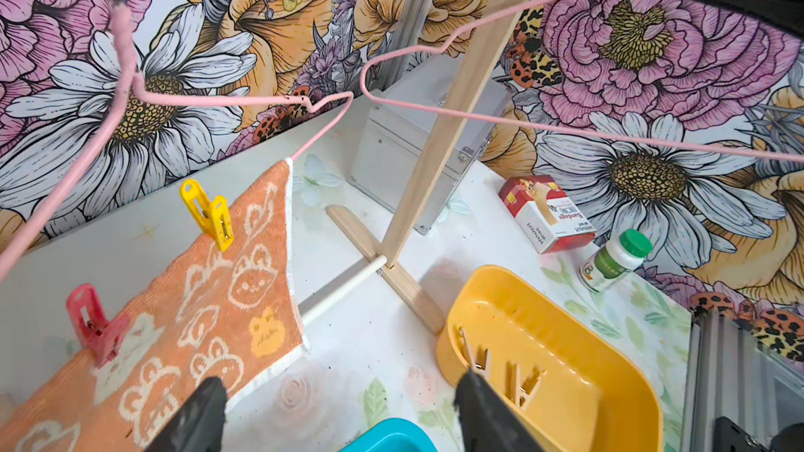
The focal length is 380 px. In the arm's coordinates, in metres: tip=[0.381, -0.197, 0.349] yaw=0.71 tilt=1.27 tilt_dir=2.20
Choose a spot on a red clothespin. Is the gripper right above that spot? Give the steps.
Red clothespin: pixel (94, 324)
Where the gripper would land: below the image
Error right in the image ≈ -0.099 m
Error up in the image ≈ 0.054 m
Image right, in the arm's axes = (cos(yaw), sin(yaw)) = (cos(0.71), sin(0.71)) = (0.758, 0.652)
Image up, in the arm's axes = (-sin(yaw), cos(yaw)) = (-0.652, 0.758)
Move = error right × image right + error up × image up = -0.099 × (0.758, 0.652) + 0.054 × (-0.652, 0.758) = (-0.110, -0.024) m
Goal = tip + move = (0.381, -0.197) + (-0.110, -0.024) = (0.271, -0.221) m
Distance to move = √((-0.110)² + (-0.024)²) = 0.113 m
Lined up (within 0.02 m)? 0.113 ≥ 0.02, so no
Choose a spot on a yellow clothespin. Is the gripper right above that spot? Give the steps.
Yellow clothespin: pixel (208, 213)
Where the gripper would land: below the image
Error right in the image ≈ -0.062 m
Error up in the image ≈ 0.119 m
Image right, in the arm's axes = (cos(yaw), sin(yaw)) = (cos(0.71), sin(0.71)) = (0.758, 0.652)
Image up, in the arm's axes = (-sin(yaw), cos(yaw)) = (-0.652, 0.758)
Move = error right × image right + error up × image up = -0.062 × (0.758, 0.652) + 0.119 × (-0.652, 0.758) = (-0.125, 0.050) m
Goal = tip + move = (0.381, -0.197) + (-0.125, 0.050) = (0.256, -0.147) m
Distance to move = √((-0.125)² + 0.050²) = 0.135 m
Lined up (within 0.02 m)? 0.135 ≥ 0.02, so no
